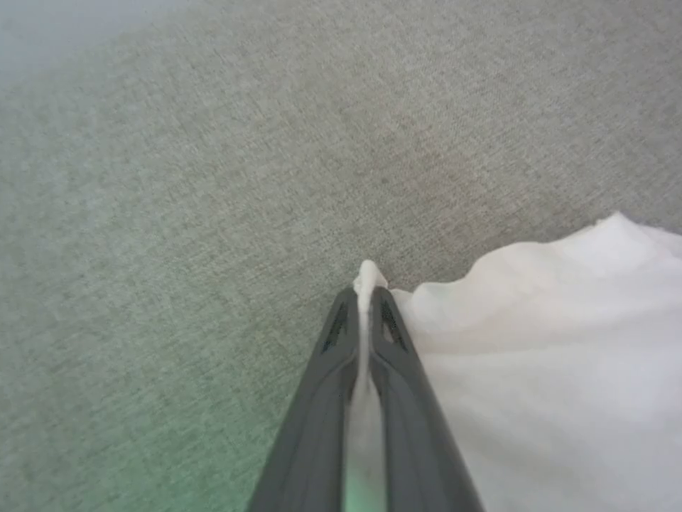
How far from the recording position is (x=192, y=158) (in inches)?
4.62

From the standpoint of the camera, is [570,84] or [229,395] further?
[570,84]

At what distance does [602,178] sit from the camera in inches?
4.29

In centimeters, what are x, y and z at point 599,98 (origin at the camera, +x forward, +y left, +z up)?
(11.8, -9.6, 5.9)

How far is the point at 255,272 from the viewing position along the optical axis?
0.105 metres

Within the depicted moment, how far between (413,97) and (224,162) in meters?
0.068

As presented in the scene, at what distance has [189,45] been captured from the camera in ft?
0.434

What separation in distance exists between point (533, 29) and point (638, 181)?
0.241 feet

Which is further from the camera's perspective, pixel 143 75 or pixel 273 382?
pixel 143 75

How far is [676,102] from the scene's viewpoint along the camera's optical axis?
0.116 metres

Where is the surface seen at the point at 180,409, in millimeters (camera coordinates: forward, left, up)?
(97, 42, -41)

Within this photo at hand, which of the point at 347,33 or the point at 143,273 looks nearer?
the point at 143,273

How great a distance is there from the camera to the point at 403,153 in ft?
0.374

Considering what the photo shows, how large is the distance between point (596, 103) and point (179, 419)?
0.558ft

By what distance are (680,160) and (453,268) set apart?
9.6cm

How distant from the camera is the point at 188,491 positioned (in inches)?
3.67

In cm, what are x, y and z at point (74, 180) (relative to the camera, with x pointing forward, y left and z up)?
(11.8, 8.5, 2.4)

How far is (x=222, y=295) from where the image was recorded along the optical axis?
0.342 feet

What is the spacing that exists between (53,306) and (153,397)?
41 millimetres

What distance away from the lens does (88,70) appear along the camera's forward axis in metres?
0.132
